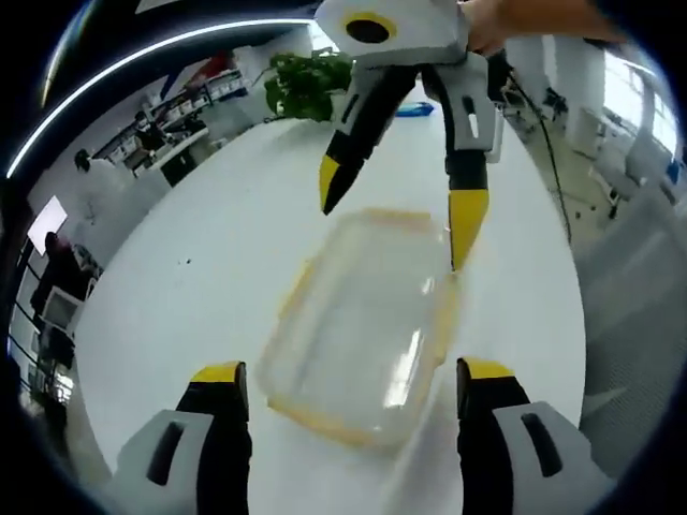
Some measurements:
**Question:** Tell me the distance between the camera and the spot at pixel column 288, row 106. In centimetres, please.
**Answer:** about 56.7 centimetres

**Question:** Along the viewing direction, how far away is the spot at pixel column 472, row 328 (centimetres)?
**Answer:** about 18.6 centimetres

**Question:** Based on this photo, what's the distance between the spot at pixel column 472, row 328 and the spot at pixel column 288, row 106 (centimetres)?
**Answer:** about 71.9 centimetres

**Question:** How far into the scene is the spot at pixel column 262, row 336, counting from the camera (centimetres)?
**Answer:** about 22.4 centimetres

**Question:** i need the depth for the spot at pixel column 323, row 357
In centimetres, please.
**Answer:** about 19.8 centimetres

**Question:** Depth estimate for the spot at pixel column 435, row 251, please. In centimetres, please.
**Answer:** about 25.3 centimetres

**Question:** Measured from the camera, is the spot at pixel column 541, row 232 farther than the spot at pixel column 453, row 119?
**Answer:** yes

